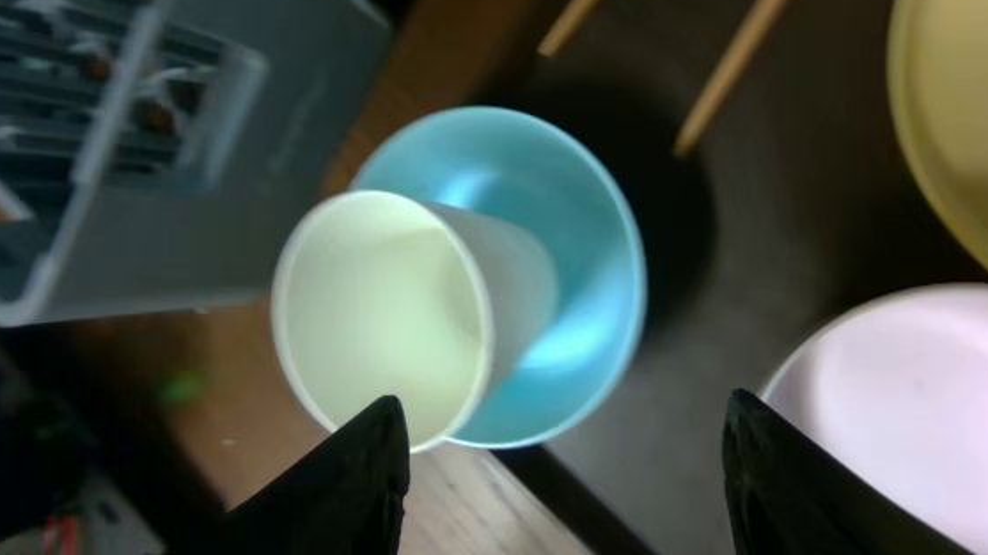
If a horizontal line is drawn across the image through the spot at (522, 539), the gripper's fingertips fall above it.
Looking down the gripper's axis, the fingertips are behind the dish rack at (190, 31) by 5.0 inches.
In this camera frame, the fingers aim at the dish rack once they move up.
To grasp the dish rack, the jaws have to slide left.
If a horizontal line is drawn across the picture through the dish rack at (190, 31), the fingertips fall below it.
